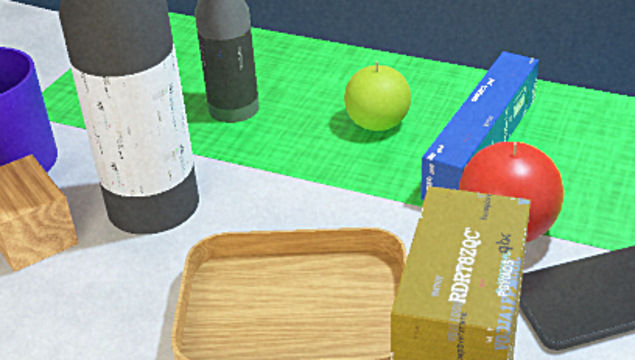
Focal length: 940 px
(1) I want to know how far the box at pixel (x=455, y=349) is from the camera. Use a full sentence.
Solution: Looking through the camera, the box at pixel (x=455, y=349) is about 47.0 cm away.
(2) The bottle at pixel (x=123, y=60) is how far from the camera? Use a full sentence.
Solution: The photo places the bottle at pixel (x=123, y=60) at a depth of 67.0 cm.
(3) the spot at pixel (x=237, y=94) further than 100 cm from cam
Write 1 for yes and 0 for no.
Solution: 0
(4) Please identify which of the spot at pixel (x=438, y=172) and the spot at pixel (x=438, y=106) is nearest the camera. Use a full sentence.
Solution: Between the spot at pixel (x=438, y=172) and the spot at pixel (x=438, y=106), the one more in the foreground is the spot at pixel (x=438, y=172).
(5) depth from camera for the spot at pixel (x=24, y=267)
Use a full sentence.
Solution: The distance between the camera and the spot at pixel (x=24, y=267) comes out to 74.7 cm.
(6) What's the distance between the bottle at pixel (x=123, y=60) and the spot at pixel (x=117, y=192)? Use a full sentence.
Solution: The distance from the bottle at pixel (x=123, y=60) to the spot at pixel (x=117, y=192) is 12.4 cm.
